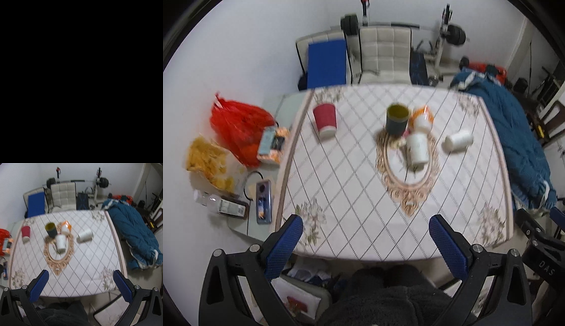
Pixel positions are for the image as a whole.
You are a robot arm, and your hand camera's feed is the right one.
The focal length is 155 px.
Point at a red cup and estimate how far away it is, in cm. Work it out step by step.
Position in the image: (325, 120)
Opposite edges: (315, 123), (336, 119)
Span in the image = √((336 − 315)² + (123 − 119)²) = 21 px
True span ≈ 7.4 cm
Distance = focal length × true span / span in the image = 155 × 7.4 / 21 = 54.6 cm
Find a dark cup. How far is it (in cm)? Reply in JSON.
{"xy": [397, 118], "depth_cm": 43.0}
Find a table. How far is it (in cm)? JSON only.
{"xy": [354, 225], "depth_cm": 43.7}
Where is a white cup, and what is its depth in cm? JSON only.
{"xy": [417, 147], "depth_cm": 44.5}
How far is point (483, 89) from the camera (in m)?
1.123
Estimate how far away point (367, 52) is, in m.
0.980
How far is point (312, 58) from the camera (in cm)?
90.9
